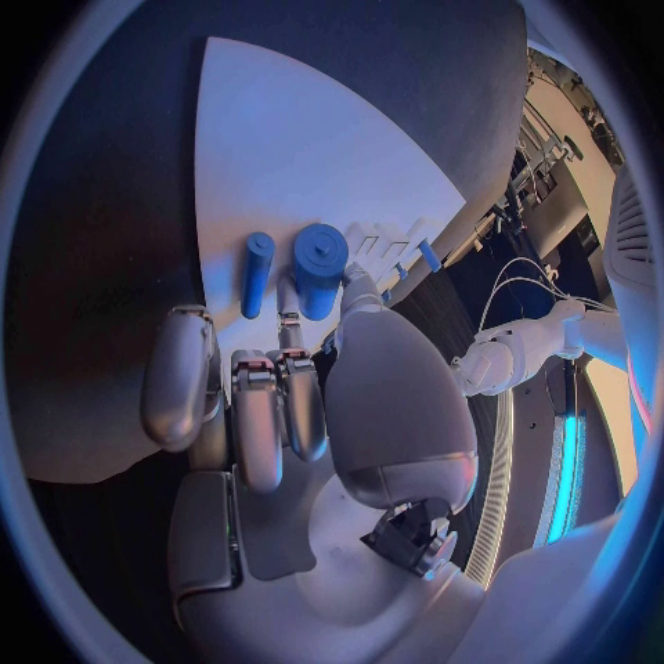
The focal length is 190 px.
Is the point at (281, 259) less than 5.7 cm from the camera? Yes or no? no
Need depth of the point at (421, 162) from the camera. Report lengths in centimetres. Roughly 11.3 cm.
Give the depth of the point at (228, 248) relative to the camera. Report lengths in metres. Roughly 0.084 m from the viewpoint.
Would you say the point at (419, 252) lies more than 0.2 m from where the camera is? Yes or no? yes
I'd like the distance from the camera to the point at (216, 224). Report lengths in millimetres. Close to 69 mm.
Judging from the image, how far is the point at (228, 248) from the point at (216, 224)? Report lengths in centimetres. Looks like 1.5 cm.
